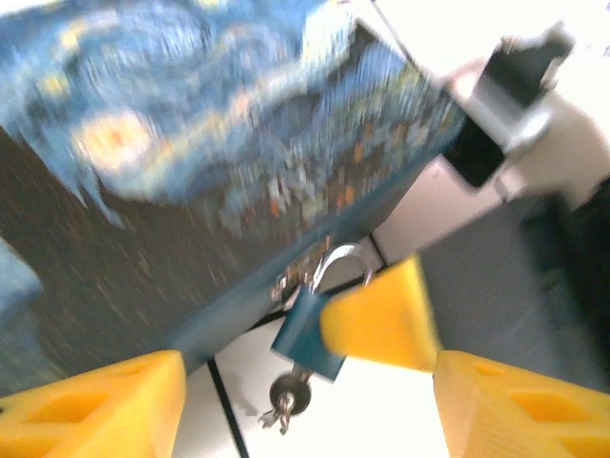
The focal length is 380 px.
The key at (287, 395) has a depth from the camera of 134 mm.
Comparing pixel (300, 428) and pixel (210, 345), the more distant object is pixel (300, 428).
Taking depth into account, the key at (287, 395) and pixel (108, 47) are 137 mm apart.
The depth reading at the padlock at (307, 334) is 123 mm.
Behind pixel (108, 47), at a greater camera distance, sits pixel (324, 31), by 23 mm.
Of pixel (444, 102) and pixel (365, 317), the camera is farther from pixel (444, 102).
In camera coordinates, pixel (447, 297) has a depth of 107 mm.
